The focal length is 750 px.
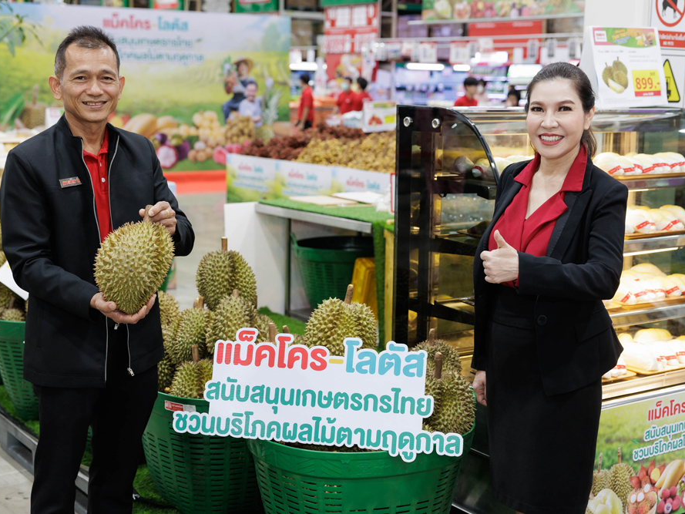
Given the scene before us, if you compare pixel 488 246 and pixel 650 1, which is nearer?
pixel 488 246

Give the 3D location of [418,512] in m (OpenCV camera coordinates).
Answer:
(0.22, 0.73, 2.14)

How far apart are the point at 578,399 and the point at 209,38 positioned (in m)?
13.3

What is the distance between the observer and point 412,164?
300 cm

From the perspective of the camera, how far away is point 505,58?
1322 centimetres

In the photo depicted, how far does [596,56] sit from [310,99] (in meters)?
10.5

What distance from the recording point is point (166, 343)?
273 cm

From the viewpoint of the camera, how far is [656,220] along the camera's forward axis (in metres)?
2.89

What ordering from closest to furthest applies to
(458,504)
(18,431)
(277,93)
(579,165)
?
(579,165) < (458,504) < (18,431) < (277,93)

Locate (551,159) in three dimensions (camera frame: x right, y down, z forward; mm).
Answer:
(545, -255, 1952)

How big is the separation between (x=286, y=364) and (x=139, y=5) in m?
18.6

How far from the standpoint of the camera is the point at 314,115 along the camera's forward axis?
16856 mm

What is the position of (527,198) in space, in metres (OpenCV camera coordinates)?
(0.50, -0.16, 2.02)

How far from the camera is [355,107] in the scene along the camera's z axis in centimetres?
1255

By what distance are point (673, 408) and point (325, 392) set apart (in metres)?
1.39

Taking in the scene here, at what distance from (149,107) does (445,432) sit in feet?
40.7

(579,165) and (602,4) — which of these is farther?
(602,4)

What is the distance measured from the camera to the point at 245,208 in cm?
512

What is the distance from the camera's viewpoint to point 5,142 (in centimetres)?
636

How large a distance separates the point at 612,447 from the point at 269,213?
3042 millimetres

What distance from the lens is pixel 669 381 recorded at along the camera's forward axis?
2793 mm

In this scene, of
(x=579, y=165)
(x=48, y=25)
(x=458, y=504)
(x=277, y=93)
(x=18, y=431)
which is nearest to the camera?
(x=579, y=165)

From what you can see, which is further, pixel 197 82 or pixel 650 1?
pixel 197 82
